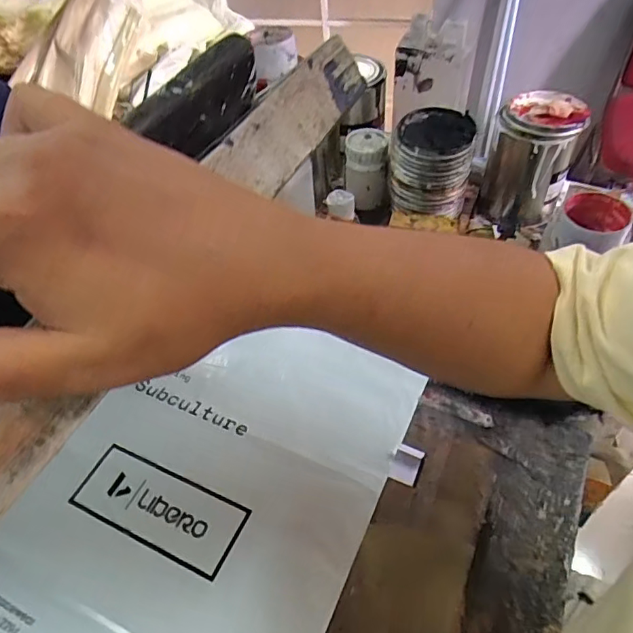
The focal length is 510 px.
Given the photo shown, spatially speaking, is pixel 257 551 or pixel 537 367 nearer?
pixel 537 367

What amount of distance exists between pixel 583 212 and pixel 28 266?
0.665 metres

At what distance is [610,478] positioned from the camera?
0.613 meters

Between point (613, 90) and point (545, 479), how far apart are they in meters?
1.710

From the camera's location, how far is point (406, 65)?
707mm

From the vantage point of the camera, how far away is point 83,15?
1.330 meters

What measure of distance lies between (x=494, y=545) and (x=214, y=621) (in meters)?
0.262

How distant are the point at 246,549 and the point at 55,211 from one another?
1.365 ft

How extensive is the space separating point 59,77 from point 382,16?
4.785ft

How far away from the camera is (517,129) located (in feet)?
2.181

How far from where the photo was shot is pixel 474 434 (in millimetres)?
549

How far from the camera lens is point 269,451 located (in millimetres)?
545

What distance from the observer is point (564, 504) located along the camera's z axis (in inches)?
19.44

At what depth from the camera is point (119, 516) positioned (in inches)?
20.31

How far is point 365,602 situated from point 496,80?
2.125m

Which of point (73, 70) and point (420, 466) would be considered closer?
point (420, 466)

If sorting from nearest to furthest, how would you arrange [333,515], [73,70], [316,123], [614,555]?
[316,123] → [333,515] → [614,555] → [73,70]

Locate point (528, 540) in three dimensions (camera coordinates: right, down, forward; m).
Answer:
(0.196, 0.208, 0.477)

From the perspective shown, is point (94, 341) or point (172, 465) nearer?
point (94, 341)

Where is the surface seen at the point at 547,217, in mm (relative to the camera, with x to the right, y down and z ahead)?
(341, -146, 760)

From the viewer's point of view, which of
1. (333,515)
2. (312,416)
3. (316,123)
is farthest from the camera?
(312,416)

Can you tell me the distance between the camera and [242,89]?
0.289m

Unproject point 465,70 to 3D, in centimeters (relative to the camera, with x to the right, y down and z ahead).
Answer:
(20.5, -33.8, 70.7)
